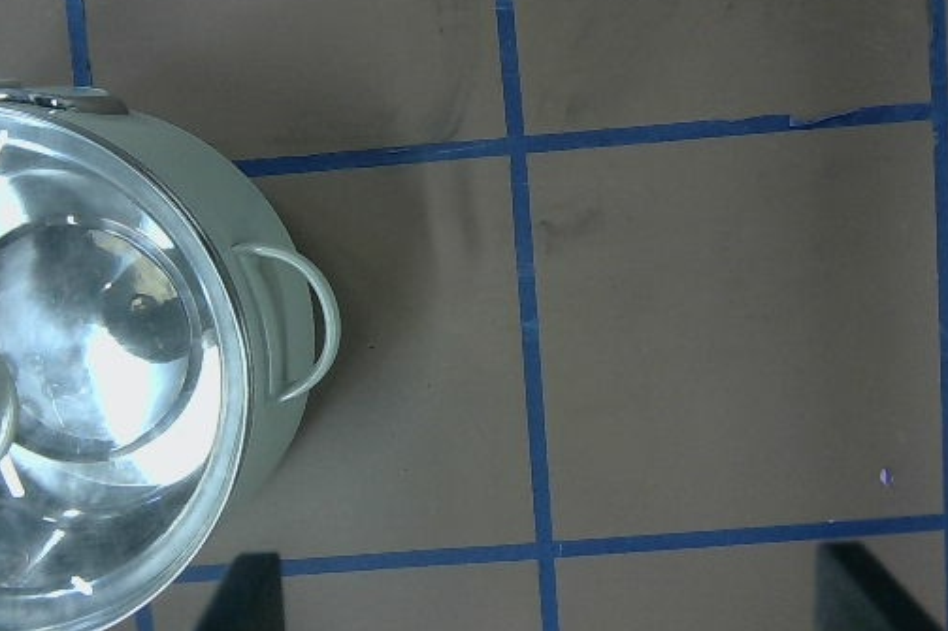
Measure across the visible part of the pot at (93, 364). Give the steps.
Actual size: about 24.5 cm
Edge pixels: (104, 93), (104, 626)
Size in pixels = 626 - 93 = 533 px
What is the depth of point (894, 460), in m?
0.50
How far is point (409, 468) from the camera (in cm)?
51.1
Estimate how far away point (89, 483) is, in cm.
45.2
